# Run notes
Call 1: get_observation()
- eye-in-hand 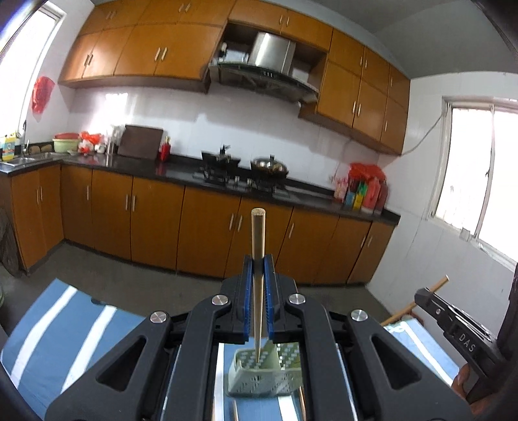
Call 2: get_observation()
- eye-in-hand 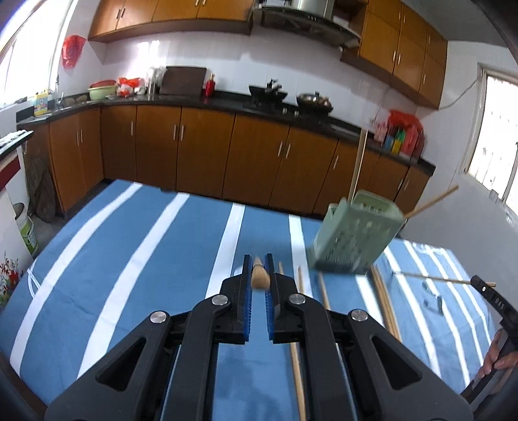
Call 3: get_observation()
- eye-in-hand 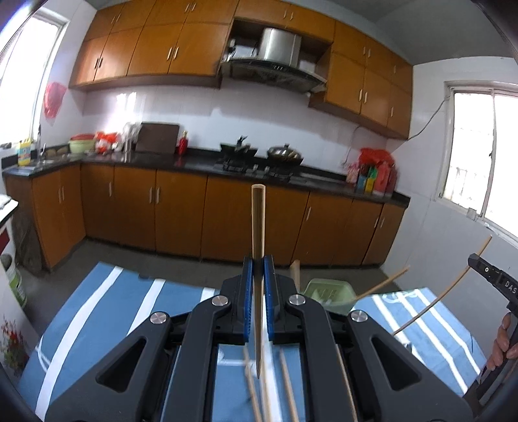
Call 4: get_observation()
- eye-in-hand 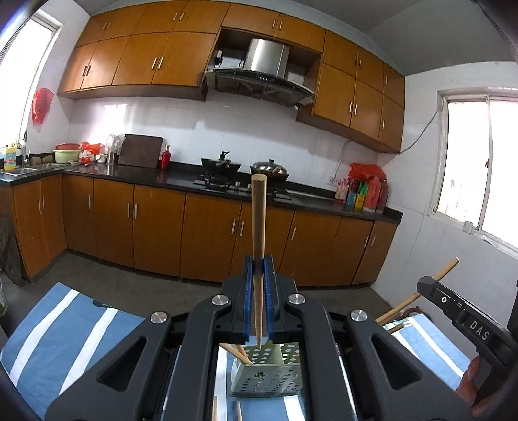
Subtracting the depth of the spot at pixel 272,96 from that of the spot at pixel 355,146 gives 0.40 meters.
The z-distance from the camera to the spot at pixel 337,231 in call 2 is 0.29 meters.
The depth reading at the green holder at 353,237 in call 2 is 0.29 meters.
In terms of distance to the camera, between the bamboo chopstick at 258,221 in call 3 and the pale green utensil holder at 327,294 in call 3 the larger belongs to the pale green utensil holder.
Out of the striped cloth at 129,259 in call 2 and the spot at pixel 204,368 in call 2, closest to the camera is the spot at pixel 204,368 in call 2.
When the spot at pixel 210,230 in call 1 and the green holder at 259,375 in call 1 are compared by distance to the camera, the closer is the green holder at 259,375 in call 1.
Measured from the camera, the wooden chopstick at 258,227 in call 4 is 0.10 meters away.
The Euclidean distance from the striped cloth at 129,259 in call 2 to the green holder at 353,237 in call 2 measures 0.35 meters.
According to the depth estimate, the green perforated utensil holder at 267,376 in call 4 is 0.21 meters from the camera.
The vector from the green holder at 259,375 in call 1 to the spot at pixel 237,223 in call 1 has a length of 1.17 meters.
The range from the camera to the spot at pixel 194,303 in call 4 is 1.23 meters.
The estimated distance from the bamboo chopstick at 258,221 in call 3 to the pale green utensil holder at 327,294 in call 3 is 0.34 meters.
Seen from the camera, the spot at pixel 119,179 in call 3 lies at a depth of 1.21 meters.
